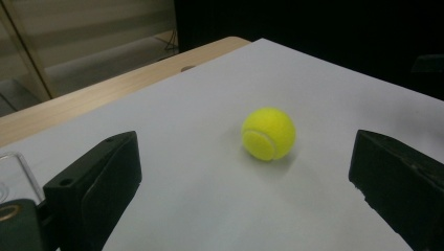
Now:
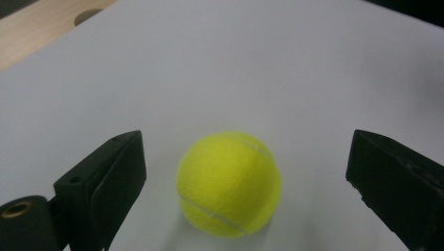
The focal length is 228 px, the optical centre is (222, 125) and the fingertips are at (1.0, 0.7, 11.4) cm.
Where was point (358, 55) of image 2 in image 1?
[356, 102]
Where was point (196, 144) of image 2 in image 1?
[254, 112]
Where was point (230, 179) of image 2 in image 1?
[272, 120]
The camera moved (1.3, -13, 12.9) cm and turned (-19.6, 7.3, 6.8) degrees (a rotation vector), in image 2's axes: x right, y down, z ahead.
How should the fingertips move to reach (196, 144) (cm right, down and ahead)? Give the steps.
In image 1: (254, 112)
Lens distortion: small
Corrected for the turn = (254, 112) rotated by (19.6, -7.3, -6.8) degrees = (219, 27)
Shift in y = 27 − 144 = -117 px
Pixels from centre = 27 − 125 = -98 px
Depth = (focal length × move down − pixels from centre × move ahead) / shift = (228 × (-13) − (-98) × 12.9) / (-117) = (-2964 − (-1264.2)) / (-117) = -1699.8 / (-117) = 14.5 cm
Right of the camera = (x − centre x) × depth / focal length = (196 − 222) × 14.5 / 228 = -1.7 cm
Down from the camera = (y − centre y) × depth / focal length = (144 − 125) × 14.5 / 228 = 1.2 cm
Offset = (right, down, depth) − fingertips = (-1.7, 1.2, 14.5) − (1.0, 0.7, 11.4) = (-2.7, 0.5, 3.1) cm
Would closing now pinch that exact spot? no
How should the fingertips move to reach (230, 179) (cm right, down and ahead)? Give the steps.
In image 1: (272, 120)
Lens distortion: small
Corrected for the turn = (272, 120) rotated by (19.6, -7.3, -6.8) degrees = (239, 35)
Shift in y = 35 − 179 = -144 px
Pixels from centre = 35 − 125 = -90 px
Depth = (focal length × move down − pixels from centre × move ahead) / shift = (228 × (-13) − (-90) × 12.9) / (-144) = (-2964 − (-1161)) / (-144) = -1803 / (-144) = 12.5 cm
Right of the camera = (x − centre x) × depth / focal length = (230 − 222) × 12.5 / 228 = 0.4 cm
Down from the camera = (y − centre y) × depth / focal length = (179 − 125) × 12.5 / 228 = 3.0 cm
Offset = (right, down, depth) − fingertips = (0.4, 3.0, 12.5) − (1.0, 0.7, 11.4) = (-0.6, 2.3, 1.1) cm
Would closing now pinch that exact spot? no
